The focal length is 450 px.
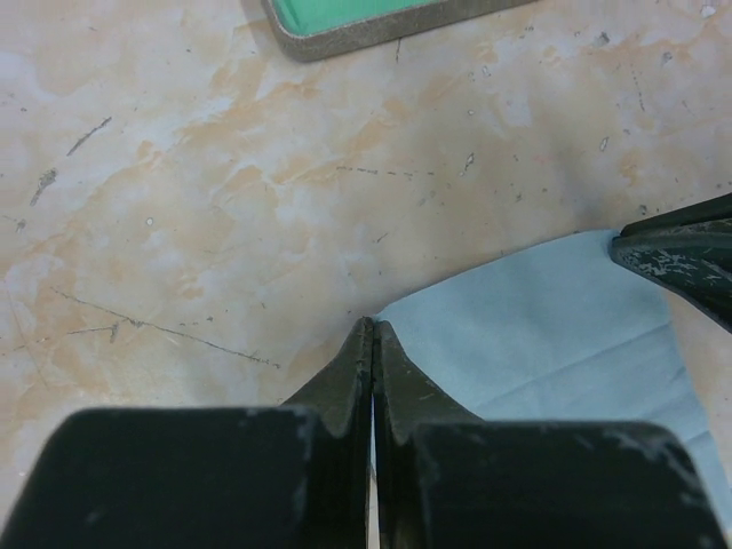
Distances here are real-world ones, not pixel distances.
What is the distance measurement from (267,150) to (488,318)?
0.343 ft

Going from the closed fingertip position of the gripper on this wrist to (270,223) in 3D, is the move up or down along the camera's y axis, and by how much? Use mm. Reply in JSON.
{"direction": "up", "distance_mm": 38}

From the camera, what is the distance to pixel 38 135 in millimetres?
153

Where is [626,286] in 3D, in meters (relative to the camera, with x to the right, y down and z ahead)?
(0.103, 0.005, 0.180)

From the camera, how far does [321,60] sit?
17.1 cm

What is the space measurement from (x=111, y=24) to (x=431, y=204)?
0.134 meters

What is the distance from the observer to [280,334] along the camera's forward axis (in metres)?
0.161

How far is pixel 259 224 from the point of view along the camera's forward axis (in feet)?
0.533

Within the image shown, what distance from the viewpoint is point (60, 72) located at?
15.6 centimetres

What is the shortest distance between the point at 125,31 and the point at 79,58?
0.019m

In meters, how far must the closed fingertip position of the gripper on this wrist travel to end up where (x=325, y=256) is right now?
0.035

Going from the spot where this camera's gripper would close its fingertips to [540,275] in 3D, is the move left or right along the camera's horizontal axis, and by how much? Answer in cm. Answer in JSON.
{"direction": "right", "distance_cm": 6.5}

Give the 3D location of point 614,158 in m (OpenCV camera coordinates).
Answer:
(0.103, -0.049, 0.187)

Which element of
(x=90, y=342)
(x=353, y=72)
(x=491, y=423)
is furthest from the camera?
(x=353, y=72)

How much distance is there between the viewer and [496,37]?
0.601 ft

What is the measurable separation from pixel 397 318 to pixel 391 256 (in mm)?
23

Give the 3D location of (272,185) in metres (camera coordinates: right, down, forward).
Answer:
(-0.036, -0.033, 0.164)

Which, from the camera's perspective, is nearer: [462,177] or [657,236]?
[657,236]

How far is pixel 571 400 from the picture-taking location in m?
0.174

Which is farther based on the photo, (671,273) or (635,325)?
(635,325)

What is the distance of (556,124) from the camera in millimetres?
184

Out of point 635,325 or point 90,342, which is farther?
point 635,325

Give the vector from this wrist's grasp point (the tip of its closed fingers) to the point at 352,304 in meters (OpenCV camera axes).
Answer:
(-0.008, -0.008, 0.016)

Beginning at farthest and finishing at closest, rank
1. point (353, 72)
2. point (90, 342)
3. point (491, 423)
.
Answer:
1. point (353, 72)
2. point (90, 342)
3. point (491, 423)

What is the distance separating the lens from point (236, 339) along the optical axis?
158mm

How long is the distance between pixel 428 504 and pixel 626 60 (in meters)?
0.222

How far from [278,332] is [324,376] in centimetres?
6.7
